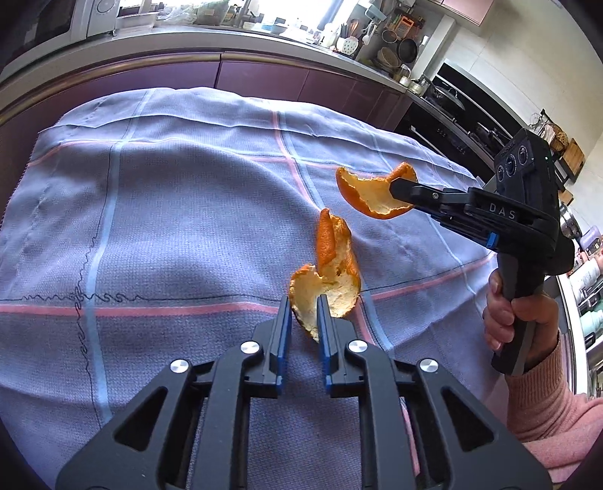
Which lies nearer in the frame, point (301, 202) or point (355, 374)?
point (355, 374)

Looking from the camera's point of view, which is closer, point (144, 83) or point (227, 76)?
point (144, 83)

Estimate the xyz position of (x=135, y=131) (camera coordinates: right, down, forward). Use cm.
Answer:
(-16.0, -10.7, 15.8)

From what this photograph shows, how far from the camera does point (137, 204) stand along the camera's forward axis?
5.12 inches

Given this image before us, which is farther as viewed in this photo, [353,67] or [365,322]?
[353,67]

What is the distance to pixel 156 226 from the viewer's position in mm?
129

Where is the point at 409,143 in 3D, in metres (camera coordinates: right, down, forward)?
(0.221, -0.211, 0.419)

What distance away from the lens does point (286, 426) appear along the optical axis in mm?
90

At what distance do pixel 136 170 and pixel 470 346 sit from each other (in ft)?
1.082

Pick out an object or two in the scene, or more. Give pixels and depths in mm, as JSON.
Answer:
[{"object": "long curled orange peel", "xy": [332, 274], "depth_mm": 140}, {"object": "woven lavender tablecloth", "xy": [169, 225], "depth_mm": 133}]

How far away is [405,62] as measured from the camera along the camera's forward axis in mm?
1412

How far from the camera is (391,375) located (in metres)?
0.063

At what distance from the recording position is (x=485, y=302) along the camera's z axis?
0.219 meters

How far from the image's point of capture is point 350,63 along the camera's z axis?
2.360 feet

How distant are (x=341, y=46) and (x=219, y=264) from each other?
1743 millimetres

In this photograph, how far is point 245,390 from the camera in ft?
0.206

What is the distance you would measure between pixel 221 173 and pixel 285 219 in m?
0.062

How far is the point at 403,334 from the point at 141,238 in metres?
0.189
